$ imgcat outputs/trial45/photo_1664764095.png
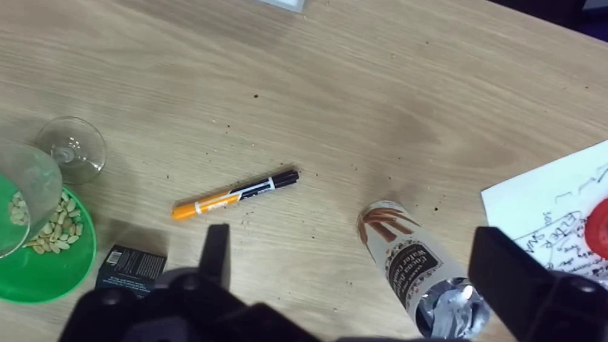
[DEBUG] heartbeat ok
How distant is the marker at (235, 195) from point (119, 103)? approximately 16.9cm
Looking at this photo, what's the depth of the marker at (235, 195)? approximately 52.0cm
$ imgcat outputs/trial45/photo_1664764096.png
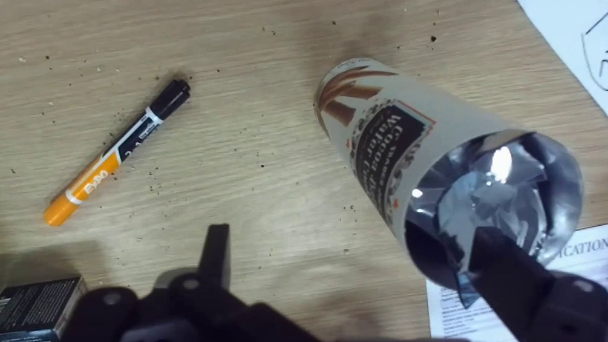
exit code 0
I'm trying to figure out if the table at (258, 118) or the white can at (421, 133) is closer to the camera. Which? the white can
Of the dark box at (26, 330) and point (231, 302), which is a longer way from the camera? the dark box at (26, 330)
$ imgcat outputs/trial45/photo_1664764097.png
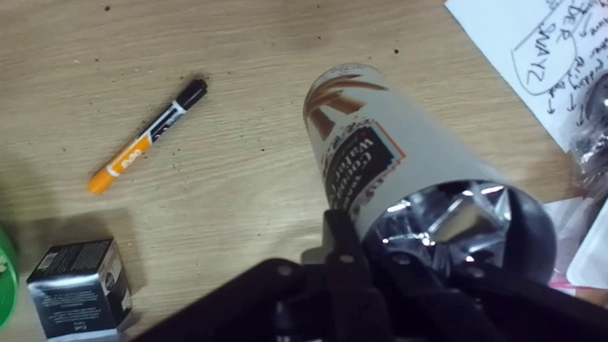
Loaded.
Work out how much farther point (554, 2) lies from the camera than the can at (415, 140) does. approximately 25.5cm
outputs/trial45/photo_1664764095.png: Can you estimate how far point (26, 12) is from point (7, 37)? approximately 3.5cm
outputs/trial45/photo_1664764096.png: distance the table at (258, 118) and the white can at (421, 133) approximately 18.3cm
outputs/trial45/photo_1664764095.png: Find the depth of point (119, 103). approximately 49.4cm
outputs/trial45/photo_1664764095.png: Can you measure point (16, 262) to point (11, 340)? approximately 13.4cm
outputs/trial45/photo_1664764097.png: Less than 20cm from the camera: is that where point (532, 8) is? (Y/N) N
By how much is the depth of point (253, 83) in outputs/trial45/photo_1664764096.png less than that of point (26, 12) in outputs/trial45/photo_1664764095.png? 13.2cm
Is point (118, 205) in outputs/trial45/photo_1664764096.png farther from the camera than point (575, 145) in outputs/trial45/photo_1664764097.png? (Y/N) N
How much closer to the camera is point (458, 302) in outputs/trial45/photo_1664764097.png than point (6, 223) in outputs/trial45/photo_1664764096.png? 24.1cm
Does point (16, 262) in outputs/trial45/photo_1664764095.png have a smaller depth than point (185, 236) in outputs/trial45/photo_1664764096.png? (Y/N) N
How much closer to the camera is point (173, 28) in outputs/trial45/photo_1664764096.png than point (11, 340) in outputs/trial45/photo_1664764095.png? 24.6cm
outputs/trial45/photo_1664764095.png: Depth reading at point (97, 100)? approximately 49.0cm
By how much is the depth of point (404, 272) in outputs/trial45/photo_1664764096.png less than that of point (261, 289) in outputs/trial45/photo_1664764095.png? 16.4cm
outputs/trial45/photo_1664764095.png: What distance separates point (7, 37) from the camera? approximately 46.3cm
